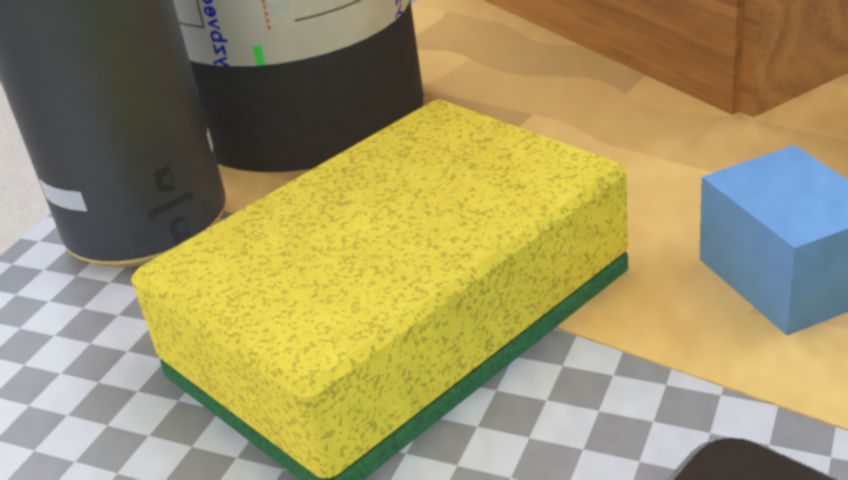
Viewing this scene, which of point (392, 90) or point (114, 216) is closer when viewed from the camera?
point (114, 216)

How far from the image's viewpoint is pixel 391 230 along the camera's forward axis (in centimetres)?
26.4

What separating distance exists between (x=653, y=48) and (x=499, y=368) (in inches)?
6.46

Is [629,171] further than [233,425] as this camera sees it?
Yes

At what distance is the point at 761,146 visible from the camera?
339mm

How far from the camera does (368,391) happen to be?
23.2 cm

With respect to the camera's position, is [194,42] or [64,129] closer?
[64,129]

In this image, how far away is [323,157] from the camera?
36.1cm

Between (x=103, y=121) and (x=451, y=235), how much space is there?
0.351ft

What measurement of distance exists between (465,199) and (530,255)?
0.97 inches

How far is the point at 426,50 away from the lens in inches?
16.94

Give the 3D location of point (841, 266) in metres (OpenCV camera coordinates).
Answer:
(0.101, 0.006, 0.259)

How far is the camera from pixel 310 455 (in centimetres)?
23.1

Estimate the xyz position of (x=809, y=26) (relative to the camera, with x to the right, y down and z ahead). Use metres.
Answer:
(0.126, -0.070, 0.349)

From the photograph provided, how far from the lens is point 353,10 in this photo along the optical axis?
0.34 meters

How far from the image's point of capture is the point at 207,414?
0.881 feet

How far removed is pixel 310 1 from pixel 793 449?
19.3cm
